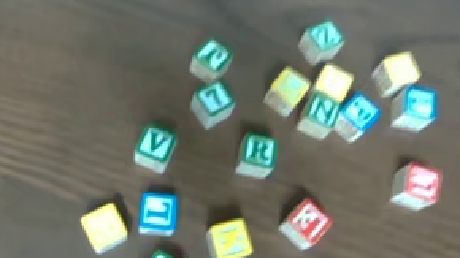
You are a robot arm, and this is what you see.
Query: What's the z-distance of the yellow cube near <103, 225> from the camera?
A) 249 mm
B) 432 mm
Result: B
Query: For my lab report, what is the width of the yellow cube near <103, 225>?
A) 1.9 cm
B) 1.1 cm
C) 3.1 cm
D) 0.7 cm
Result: C
